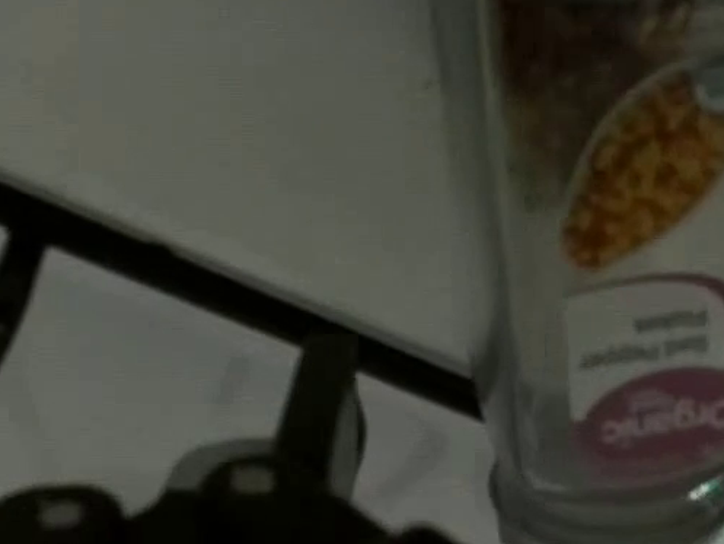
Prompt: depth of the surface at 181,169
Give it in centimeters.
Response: 18.6 cm

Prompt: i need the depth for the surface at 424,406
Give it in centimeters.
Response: 21.1 cm

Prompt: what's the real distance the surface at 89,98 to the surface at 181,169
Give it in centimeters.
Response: 1.9 cm

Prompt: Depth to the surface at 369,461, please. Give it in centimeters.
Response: 21.6 cm

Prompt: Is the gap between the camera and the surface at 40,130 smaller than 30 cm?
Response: Yes

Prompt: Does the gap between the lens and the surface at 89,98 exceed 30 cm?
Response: No

